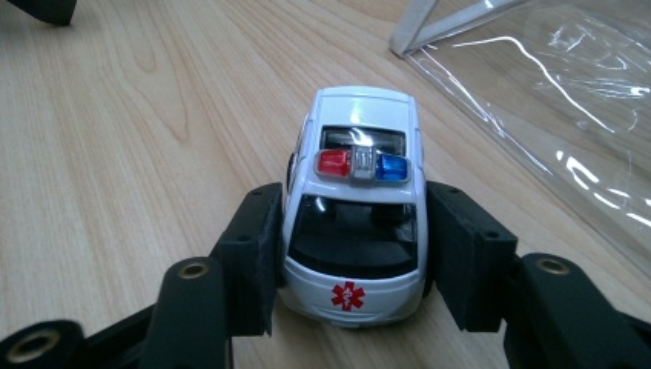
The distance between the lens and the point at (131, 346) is 6.1 centimeters.
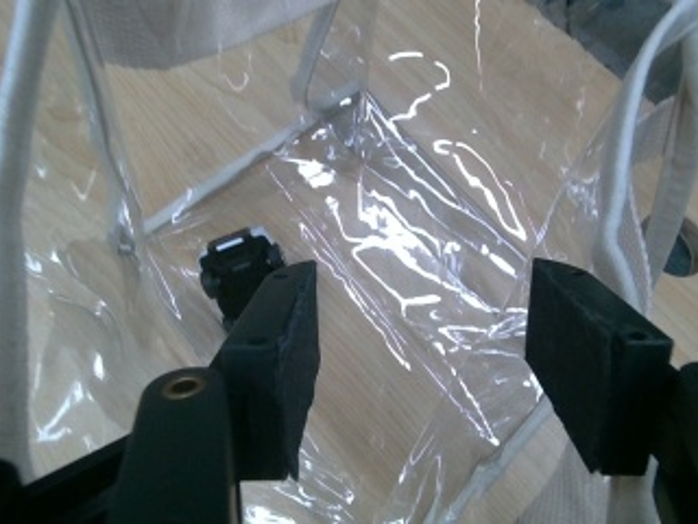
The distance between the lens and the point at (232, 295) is 25.5 centimeters.
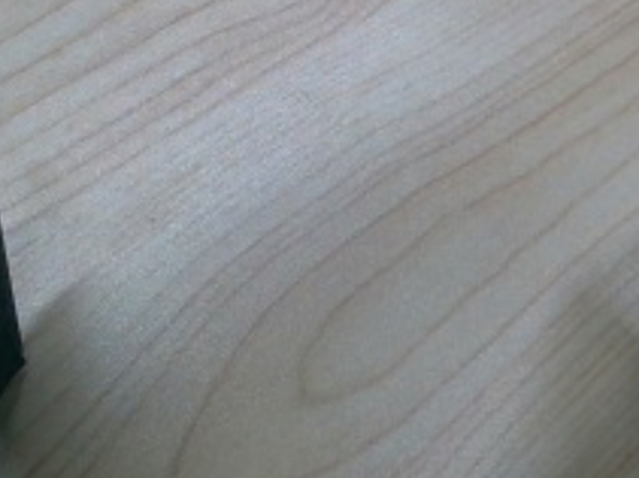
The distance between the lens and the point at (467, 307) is 10.3 centimeters.
